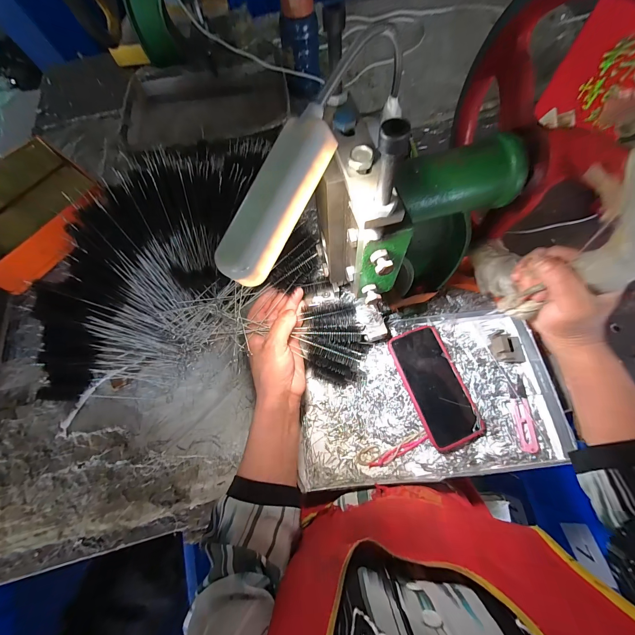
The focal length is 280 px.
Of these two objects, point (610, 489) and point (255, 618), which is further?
point (610, 489)

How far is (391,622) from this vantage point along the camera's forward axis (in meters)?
0.194

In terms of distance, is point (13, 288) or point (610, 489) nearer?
point (610, 489)

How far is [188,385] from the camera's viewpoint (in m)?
0.444

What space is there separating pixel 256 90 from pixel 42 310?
0.676 meters

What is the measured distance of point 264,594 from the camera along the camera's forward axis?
0.833ft

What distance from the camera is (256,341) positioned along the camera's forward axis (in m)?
0.338

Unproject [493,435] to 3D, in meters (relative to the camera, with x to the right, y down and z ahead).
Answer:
(0.243, 0.163, 0.393)

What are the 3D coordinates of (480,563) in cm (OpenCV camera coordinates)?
(12.4, 18.8, 21.7)

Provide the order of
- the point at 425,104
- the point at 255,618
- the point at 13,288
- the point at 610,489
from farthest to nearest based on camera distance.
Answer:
the point at 425,104 > the point at 13,288 > the point at 610,489 > the point at 255,618

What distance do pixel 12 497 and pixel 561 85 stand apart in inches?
41.68

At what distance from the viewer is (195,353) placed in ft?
1.491

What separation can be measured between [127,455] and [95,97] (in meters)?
0.925

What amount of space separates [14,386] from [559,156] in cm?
76.5

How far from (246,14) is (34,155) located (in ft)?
1.850

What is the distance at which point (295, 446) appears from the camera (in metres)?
0.328

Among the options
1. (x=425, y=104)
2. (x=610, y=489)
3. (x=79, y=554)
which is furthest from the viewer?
(x=425, y=104)

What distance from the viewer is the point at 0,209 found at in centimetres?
61.8

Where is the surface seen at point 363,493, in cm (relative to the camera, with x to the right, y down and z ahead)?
(5.8, 22.2, 36.0)

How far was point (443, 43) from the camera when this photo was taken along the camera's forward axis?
0.698m

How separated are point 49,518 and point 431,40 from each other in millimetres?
1214

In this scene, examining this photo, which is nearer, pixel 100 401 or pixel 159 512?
pixel 159 512

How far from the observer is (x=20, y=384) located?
0.458 meters
